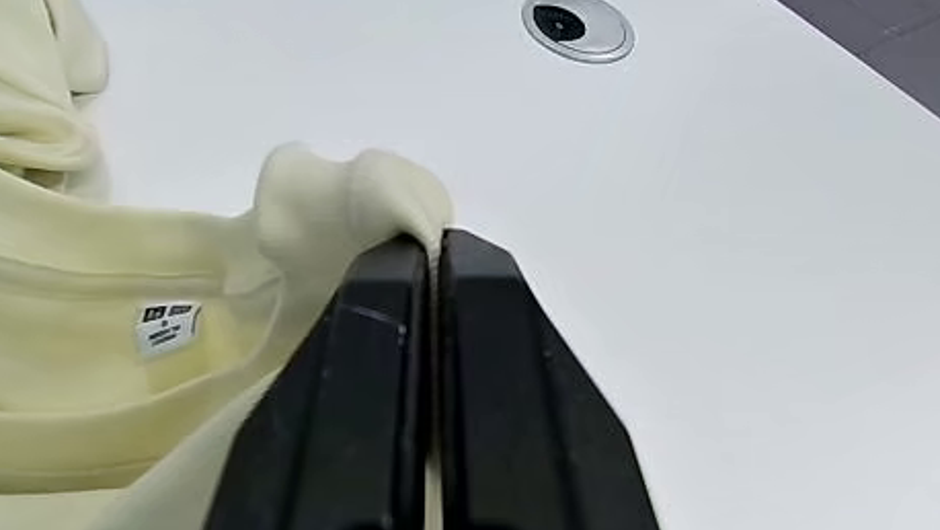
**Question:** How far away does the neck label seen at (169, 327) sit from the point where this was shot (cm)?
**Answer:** Somewhere near 17.5 centimetres.

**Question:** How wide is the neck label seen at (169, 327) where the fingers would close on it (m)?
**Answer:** Somewhere near 0.016 metres.

